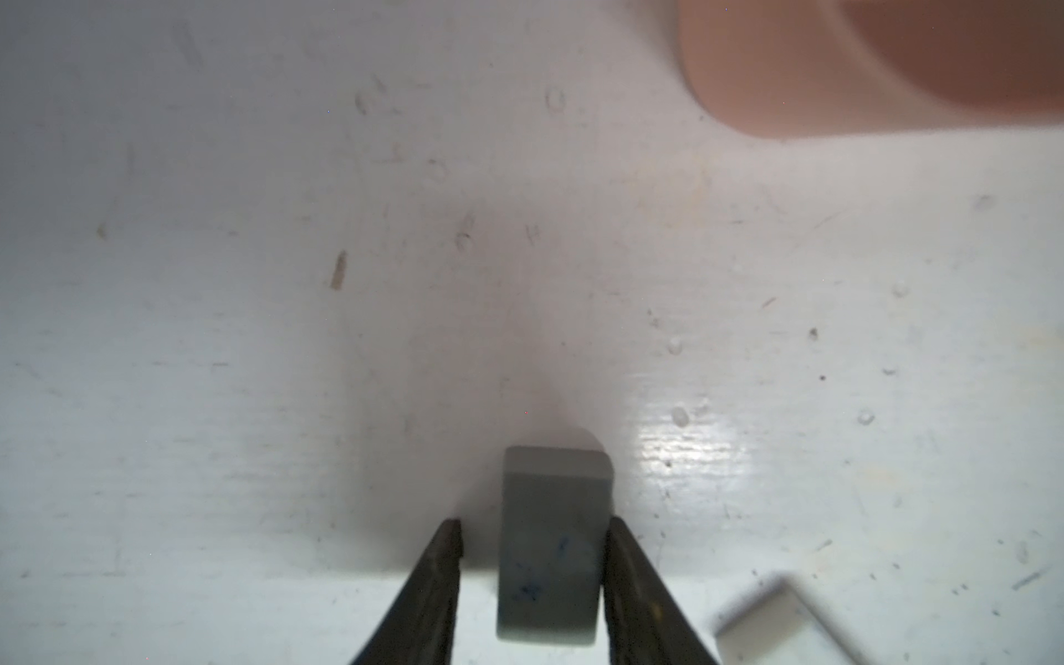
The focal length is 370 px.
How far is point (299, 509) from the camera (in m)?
0.088
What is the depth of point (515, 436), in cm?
8.3
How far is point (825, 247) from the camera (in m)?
0.071
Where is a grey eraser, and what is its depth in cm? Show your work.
Position in the image: (530, 580)
Opposite edges: (500, 542), (604, 548)
Apparent size = sqrt((604 - 500)^2 + (548 - 542)^2) = 104 px
Actual size ≈ 2.2 cm
Depth = focal length * actual size / apparent size = 370 * 2.2 / 104 = 7.8 cm
